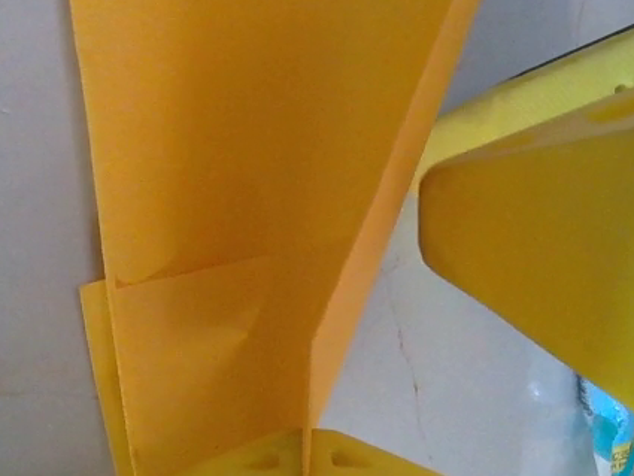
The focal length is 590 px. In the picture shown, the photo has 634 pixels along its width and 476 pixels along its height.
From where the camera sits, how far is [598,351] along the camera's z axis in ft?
0.219

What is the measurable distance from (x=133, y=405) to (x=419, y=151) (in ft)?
0.286

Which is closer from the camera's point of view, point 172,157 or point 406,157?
point 172,157

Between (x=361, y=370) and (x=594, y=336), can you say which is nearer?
(x=594, y=336)

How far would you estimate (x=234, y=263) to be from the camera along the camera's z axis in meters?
0.104

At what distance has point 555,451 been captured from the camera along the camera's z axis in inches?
9.26

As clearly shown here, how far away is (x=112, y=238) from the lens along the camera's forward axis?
87mm

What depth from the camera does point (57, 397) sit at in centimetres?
8.2

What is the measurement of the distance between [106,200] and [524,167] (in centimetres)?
5.8

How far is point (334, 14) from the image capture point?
122 mm

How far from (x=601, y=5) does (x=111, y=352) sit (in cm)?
25.1

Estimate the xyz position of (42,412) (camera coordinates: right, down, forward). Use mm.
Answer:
(-39, 25, 81)

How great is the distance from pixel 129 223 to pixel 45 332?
0.066 feet

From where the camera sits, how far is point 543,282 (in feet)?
0.233

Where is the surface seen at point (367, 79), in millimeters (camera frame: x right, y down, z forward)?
(11, -35, 130)

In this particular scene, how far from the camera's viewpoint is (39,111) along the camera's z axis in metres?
0.079

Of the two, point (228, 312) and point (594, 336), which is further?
point (228, 312)

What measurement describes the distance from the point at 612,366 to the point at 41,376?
0.073 m

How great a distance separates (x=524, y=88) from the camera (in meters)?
0.128

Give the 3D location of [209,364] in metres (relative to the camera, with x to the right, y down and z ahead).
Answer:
(-0.018, 0.022, 0.100)

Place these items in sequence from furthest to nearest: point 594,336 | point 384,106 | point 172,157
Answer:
point 384,106 > point 172,157 > point 594,336

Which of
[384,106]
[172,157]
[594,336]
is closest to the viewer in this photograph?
[594,336]

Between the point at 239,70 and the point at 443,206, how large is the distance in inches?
1.82
